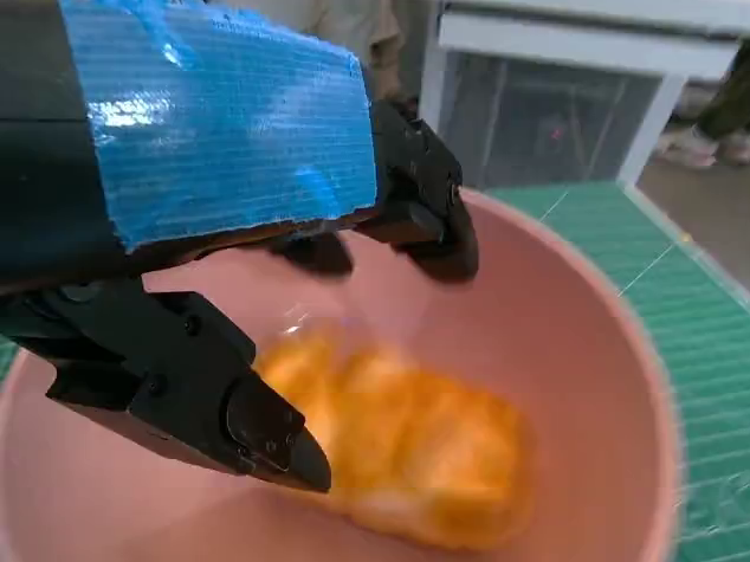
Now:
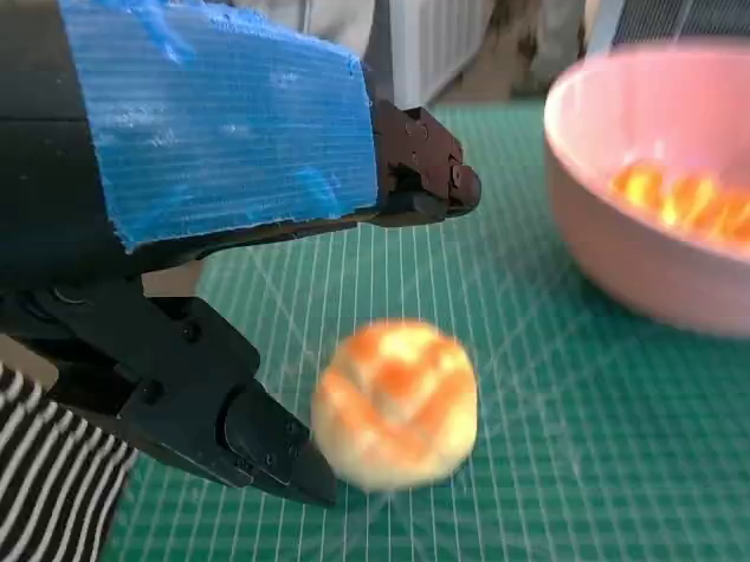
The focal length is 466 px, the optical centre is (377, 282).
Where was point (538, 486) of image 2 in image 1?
out of view
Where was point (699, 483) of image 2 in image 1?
out of view
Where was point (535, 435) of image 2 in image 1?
out of view
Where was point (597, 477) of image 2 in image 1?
out of view
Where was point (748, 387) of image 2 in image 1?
out of view
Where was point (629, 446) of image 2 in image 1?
out of view
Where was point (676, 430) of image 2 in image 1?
out of view
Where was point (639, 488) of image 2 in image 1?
out of view
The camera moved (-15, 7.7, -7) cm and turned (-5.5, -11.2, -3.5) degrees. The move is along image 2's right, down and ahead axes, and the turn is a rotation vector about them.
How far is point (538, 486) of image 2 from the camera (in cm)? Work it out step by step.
Same point in image 1: out of view, so can't triangulate
Depth by eye ≈ 20.6 cm
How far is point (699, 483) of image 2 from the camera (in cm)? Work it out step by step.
Same point in image 1: out of view, so can't triangulate
Depth by eye ≈ 20.2 cm
